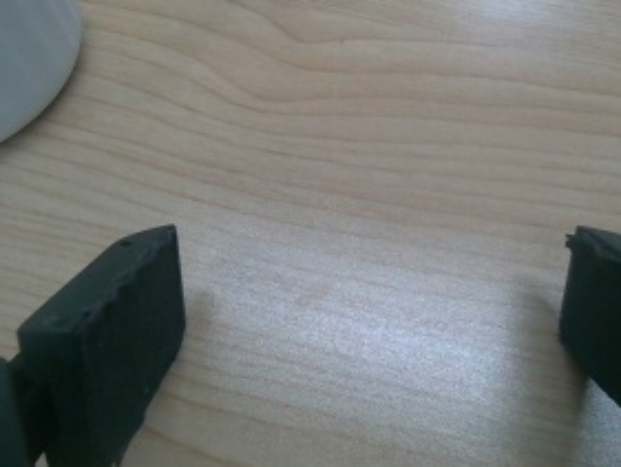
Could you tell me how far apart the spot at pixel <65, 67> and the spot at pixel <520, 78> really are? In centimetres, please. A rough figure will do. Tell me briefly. About 13 cm.
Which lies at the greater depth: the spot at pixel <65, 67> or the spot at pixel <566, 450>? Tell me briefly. Looks like the spot at pixel <65, 67>.
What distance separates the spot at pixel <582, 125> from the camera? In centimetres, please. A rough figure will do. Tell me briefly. I'd say 13 cm.
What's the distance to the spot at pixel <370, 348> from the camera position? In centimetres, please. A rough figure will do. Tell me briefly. Approximately 10 cm.
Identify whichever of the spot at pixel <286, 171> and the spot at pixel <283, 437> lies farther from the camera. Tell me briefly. That's the spot at pixel <286, 171>.
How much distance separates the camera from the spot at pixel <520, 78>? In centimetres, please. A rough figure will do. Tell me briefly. Maybe 13 cm.
